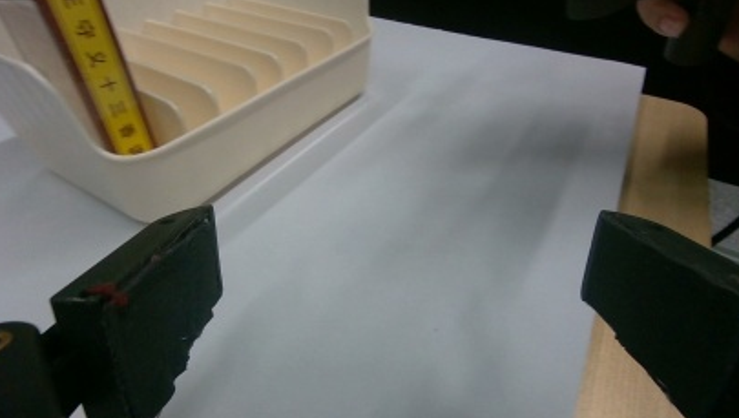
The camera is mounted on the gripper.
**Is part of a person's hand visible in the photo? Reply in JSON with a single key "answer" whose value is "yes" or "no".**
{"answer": "yes"}

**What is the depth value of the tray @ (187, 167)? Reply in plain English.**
I'd say 7.8 in.

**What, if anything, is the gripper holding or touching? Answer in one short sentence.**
The gripper's jaws are open and there is nothing between them.

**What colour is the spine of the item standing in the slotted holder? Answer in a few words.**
Mostly yellow

